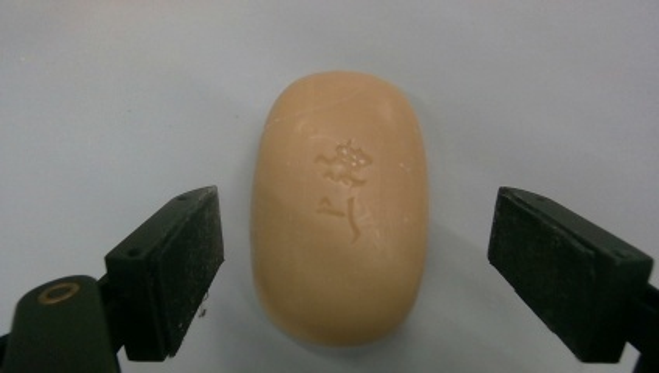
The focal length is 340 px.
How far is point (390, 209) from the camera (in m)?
0.101
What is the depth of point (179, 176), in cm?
12.8
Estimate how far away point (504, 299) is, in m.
0.118
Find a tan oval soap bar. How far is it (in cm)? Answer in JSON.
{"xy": [339, 198], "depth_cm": 10.0}
